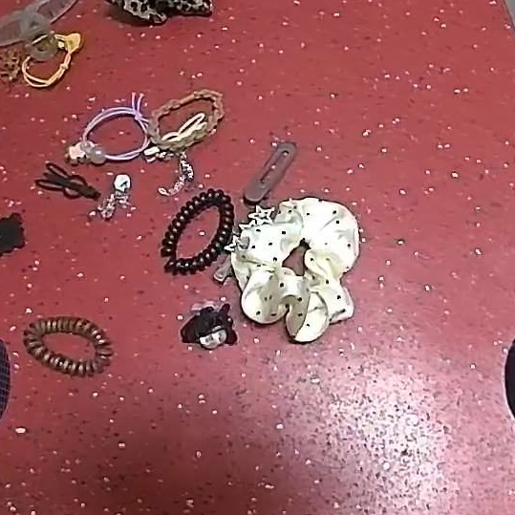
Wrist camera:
Give your best guess for how wide the white dotted scrunchie is. A rough figure will do.
Roughly 7 cm.

What's the 3D distance the white dotted scrunchie at [310, 300] to the black hair clip at [209, 330]? A rough figure will do.
Approximately 7 cm.

How far away from the viewer does the black hair clip at [209, 330] sit? A rough figure will do.
35 cm or so.

